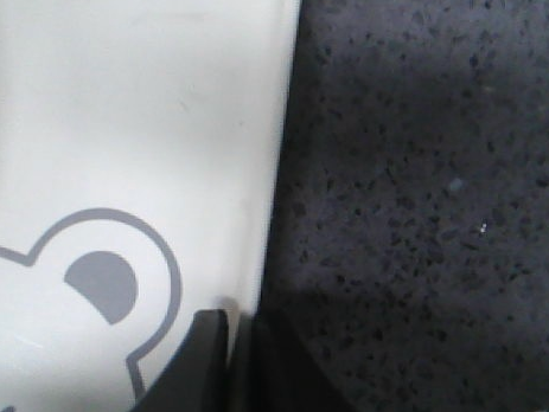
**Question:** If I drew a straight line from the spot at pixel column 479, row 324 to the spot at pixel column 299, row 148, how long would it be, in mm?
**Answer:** 57mm

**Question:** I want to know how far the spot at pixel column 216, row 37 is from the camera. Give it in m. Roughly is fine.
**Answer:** 0.13m

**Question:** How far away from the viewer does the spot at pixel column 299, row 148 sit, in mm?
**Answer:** 139mm

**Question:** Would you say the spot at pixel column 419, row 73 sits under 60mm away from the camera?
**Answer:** No

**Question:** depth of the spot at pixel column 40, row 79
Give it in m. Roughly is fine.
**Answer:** 0.13m

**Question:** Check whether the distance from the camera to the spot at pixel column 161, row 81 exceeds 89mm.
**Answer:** Yes

